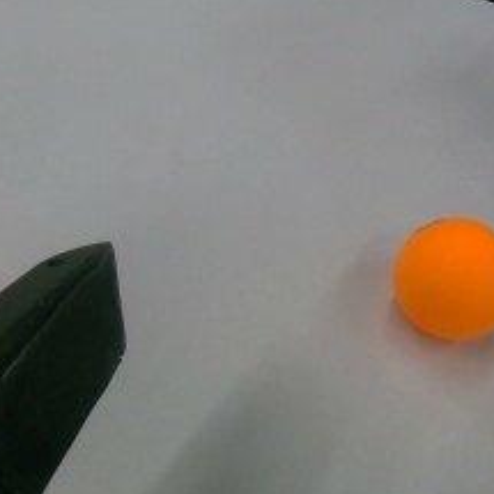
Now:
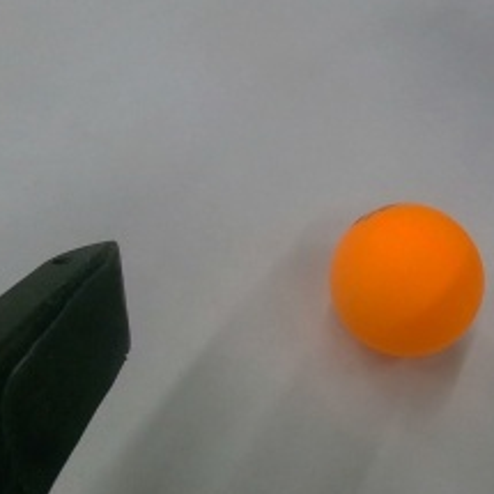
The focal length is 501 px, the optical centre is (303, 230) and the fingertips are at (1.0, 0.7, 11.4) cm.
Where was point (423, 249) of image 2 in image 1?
[472, 251]
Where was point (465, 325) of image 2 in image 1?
out of view
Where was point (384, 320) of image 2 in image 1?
[441, 306]
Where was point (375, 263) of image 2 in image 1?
[434, 261]
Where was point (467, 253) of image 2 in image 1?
out of view
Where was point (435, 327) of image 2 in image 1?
[481, 312]
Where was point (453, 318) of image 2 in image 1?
out of view
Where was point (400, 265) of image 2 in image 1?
[454, 262]
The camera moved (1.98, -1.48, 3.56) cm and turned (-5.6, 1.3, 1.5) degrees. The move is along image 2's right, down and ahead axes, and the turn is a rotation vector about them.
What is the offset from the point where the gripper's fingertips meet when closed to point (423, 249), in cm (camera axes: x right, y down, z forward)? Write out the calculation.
In image 1: (472, 251)
Lens distortion: small
Corrected for the turn = (472, 251) rotated by (5.6, -1.3, -1.5) degrees = (459, 198)
Shift in y = 198 - 249 = -51 px
Pixels from centre = 198 - 230 = -32 px
Depth = (focal length * move down - pixels from centre * move ahead) / shift = (501 * (-1.48) - (-32) * 3.56) / (-51) = (-741.48 - (-113.92)) / (-51) = -627.56 / (-51) = 12.3 cm
Right of the camera = (x - centre x) * depth / focal length = (423 - 303) * 12.3 / 501 = 2.9 cm
Down from the camera = (y - centre y) * depth / focal length = (249 - 230) * 12.3 / 501 = 0.5 cm
From the fingertips = (right, down, depth) - fingertips = (2.9, 0.5, 12.3) - (1.0, 0.7, 11.4) = (1.9, -0.2, 0.9) cm
Would the fingertips close on that exact spot? maybe
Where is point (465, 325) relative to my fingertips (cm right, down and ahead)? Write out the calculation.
In image 1: out of view, so can't triangulate
Depth ~ 12.6 cm
Right of the camera = (x - centre x) * depth / focal length = (465 - 303) * 12.6 / 501 = 4.1 cm
Down from the camera = (y - centre y) * depth / focal length = (325 - 230) * 12.6 / 501 = 2.4 cm
From the fingertips = (right, down, depth) - fingertips = (4.1, 2.4, 12.6) - (1.0, 0.7, 11.4) = (3.1, 1.7, 1.2) cm
Would the fingertips close on that exact spot? no
